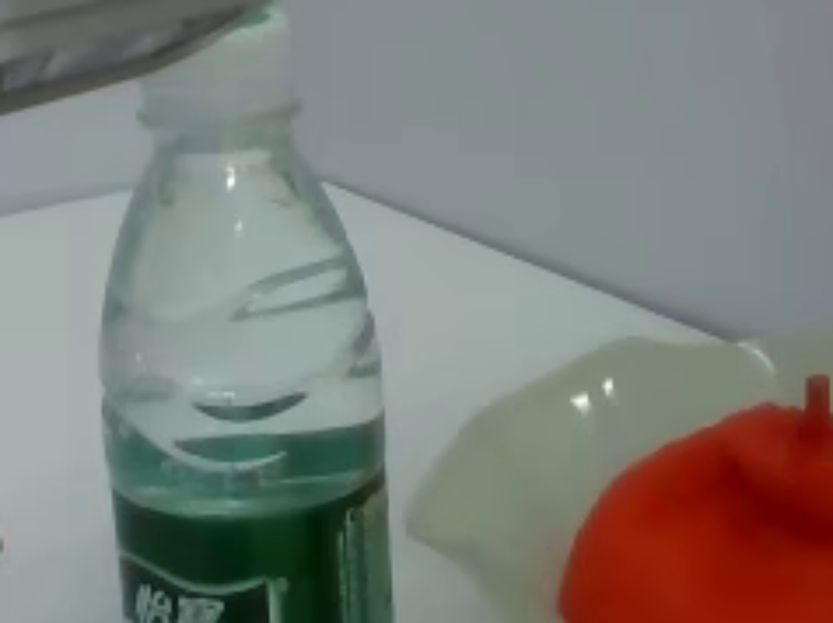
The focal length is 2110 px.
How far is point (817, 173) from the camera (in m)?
0.684
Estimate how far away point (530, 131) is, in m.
0.821
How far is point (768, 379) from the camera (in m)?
0.573
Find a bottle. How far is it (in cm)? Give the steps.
Pixel: (236, 327)
Edges: (105, 440), (378, 424)
Apparent size = √((378 - 105)² + (440 - 424)²) = 273 px
Real size ≈ 5.7 cm
Depth = focal length · real size / apparent size = 2110 · 5.7 / 273 = 44.1 cm
